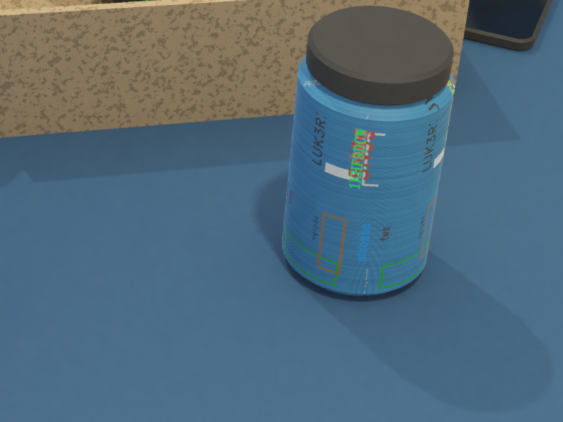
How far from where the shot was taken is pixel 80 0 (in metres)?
0.993

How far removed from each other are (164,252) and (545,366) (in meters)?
0.193

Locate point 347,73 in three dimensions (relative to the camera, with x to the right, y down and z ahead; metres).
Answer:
(0.029, -0.060, 0.718)

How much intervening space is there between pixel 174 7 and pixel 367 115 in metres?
0.173

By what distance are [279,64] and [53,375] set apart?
0.805 feet

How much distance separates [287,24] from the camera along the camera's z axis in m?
0.878

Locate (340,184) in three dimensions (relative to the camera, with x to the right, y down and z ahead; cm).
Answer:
(2.7, -1.2, 74.7)

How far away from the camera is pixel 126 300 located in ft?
2.542

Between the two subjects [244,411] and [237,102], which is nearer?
[244,411]

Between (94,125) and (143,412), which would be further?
(94,125)

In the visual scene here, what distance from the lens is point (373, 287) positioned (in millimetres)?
781

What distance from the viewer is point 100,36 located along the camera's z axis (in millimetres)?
853

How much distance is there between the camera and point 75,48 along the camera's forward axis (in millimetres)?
854

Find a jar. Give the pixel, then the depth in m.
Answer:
(367, 149), 0.732 m

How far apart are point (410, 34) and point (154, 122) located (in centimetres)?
19.9

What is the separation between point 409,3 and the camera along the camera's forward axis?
0.891 meters

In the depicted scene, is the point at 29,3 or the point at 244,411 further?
the point at 29,3

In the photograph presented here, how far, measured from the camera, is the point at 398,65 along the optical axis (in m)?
0.724
